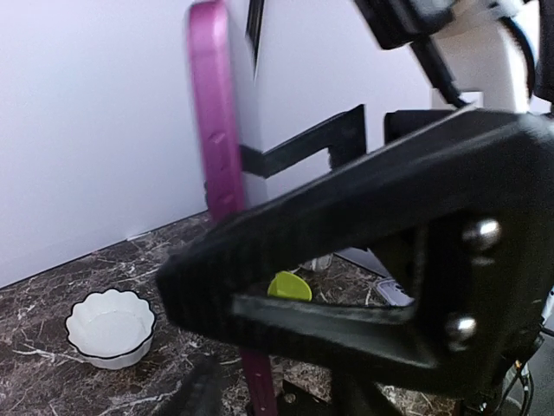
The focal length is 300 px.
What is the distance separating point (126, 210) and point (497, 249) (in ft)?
2.297

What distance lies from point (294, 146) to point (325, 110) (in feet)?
1.973

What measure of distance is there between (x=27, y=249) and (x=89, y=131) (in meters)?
0.272

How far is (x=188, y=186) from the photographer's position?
0.764m

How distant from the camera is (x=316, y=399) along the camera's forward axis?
33.6 cm

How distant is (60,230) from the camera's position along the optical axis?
1.670 ft

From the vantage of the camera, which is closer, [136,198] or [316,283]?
[316,283]

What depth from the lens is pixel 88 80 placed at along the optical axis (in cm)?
46.2

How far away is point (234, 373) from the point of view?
0.368 m

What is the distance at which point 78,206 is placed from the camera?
0.531m

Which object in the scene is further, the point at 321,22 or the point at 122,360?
the point at 321,22

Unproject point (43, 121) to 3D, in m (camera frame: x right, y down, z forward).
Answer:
(-0.415, -0.160, 0.419)

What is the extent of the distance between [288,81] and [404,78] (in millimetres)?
302

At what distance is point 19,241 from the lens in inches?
17.18

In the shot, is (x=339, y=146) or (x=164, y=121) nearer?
(x=339, y=146)

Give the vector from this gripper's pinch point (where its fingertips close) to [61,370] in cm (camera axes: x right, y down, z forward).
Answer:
(-29.4, 17.2, 21.0)

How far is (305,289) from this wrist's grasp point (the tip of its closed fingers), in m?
0.403

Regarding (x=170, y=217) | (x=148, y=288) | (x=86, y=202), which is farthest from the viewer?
(x=170, y=217)

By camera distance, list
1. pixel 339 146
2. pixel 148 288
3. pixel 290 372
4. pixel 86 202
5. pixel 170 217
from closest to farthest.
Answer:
1. pixel 339 146
2. pixel 290 372
3. pixel 148 288
4. pixel 86 202
5. pixel 170 217

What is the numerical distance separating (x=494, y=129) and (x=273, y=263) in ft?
0.134

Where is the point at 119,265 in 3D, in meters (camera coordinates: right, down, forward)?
(-0.303, 0.113, 0.539)

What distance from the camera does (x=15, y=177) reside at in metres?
0.402

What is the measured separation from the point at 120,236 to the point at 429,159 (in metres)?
0.712

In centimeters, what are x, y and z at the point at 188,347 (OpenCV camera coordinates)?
(-12.1, 20.3, 39.6)

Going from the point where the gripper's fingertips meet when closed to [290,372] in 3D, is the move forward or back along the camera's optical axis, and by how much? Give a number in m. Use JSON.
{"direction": "forward", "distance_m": 0.286}

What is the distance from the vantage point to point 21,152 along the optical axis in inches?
15.77

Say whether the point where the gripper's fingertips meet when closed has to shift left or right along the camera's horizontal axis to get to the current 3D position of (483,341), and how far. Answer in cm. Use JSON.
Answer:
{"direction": "right", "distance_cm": 4.0}
